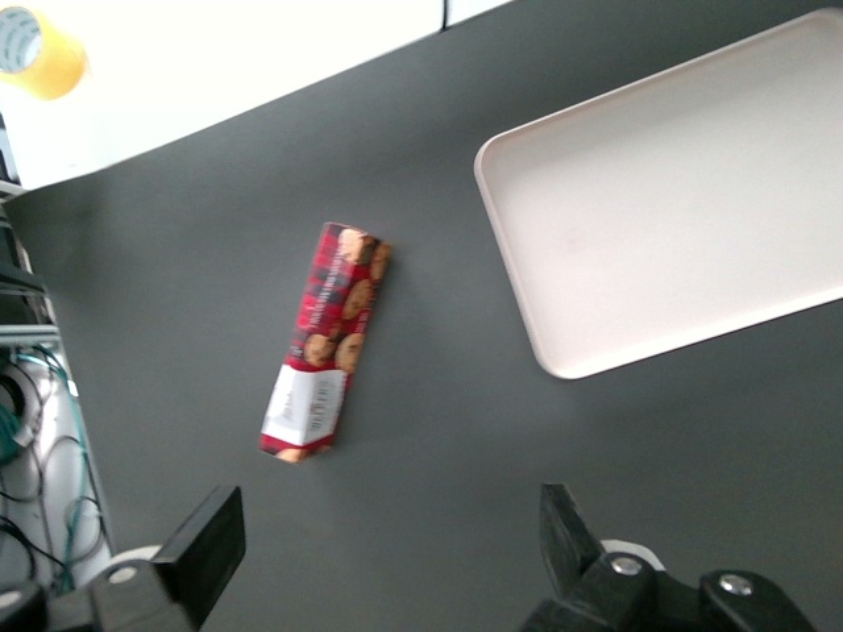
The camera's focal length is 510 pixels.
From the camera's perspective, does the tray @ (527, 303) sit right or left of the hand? right
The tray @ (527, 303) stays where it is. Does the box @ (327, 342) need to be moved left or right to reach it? right
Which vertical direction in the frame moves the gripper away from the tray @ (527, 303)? down
